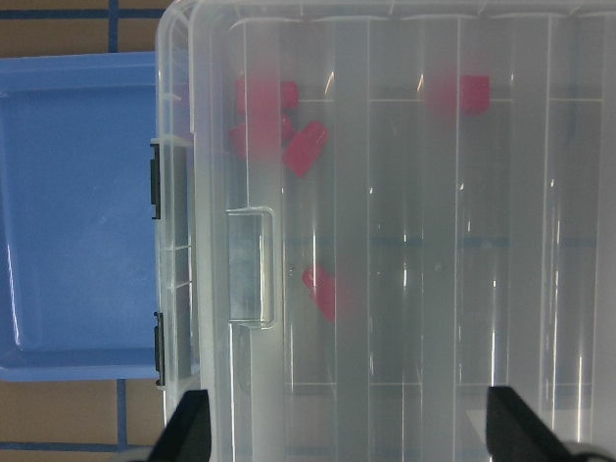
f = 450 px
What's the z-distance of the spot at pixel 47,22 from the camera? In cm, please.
Around 48.0 centimeters.
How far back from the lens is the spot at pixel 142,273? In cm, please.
I'd estimate 49.4 centimeters.
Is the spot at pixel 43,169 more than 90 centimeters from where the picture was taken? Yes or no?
No.
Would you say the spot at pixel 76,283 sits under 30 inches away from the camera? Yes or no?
Yes.
